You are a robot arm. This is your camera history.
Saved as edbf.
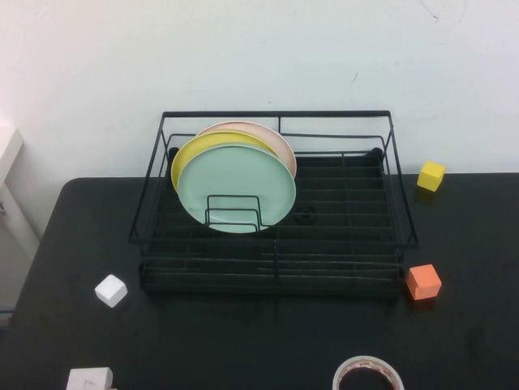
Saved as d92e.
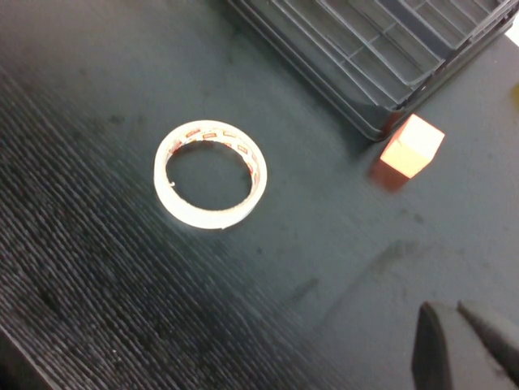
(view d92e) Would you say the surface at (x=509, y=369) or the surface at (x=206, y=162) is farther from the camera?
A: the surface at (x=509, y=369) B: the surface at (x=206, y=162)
B: the surface at (x=206, y=162)
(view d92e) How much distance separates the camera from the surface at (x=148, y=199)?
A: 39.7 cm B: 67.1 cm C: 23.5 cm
A: 39.7 cm
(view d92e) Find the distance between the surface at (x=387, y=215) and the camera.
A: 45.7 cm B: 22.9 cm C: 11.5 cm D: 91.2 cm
A: 45.7 cm
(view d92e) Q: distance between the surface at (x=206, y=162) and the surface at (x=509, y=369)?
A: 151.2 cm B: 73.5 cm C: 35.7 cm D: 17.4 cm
C: 35.7 cm
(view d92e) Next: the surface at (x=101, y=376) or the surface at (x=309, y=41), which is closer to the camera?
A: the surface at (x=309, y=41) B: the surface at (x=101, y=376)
B: the surface at (x=101, y=376)
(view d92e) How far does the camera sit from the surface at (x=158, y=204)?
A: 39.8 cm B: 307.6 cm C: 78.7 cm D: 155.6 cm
A: 39.8 cm
